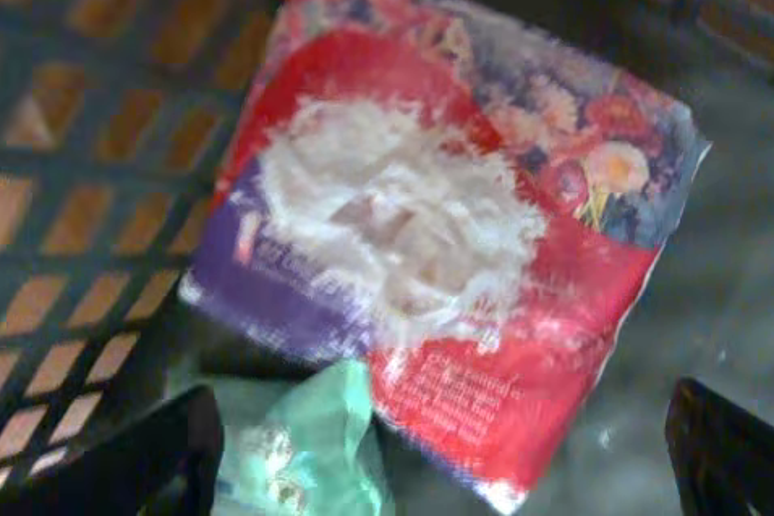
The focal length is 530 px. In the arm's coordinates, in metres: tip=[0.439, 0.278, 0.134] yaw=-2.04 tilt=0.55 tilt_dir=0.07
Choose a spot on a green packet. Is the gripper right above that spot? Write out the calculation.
Green packet: at (310, 452)
Where the gripper would land: (497, 354)
Error right in the picture ≈ -0.056 m
Error up in the picture ≈ -0.033 m
Picture right, in the arm's axes = (cos(yaw), sin(yaw)) = (cos(-2.04), sin(-2.04)) = (-0.452, -0.892)
Picture up, in the arm's axes = (-sin(yaw), cos(yaw)) = (0.892, -0.452)
Move = error right × picture right + error up × picture up = -0.056 × (-0.452, -0.892) + (-0.033) × (0.892, -0.452) = (-0.004, 0.065) m
Goal = tip + move = (0.439, 0.278) + (-0.004, 0.065) = (0.435, 0.343) m
Length of the move = √((-0.004)² + 0.065²) = 0.065 m
Lined up (within 0.02 m)? 0.065 ≥ 0.02, so no
